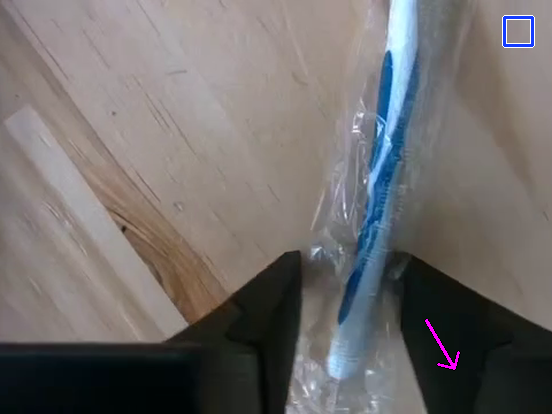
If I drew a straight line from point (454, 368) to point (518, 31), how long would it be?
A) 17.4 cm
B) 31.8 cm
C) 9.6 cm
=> C) 9.6 cm
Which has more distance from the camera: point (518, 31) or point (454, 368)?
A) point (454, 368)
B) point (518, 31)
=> B) point (518, 31)
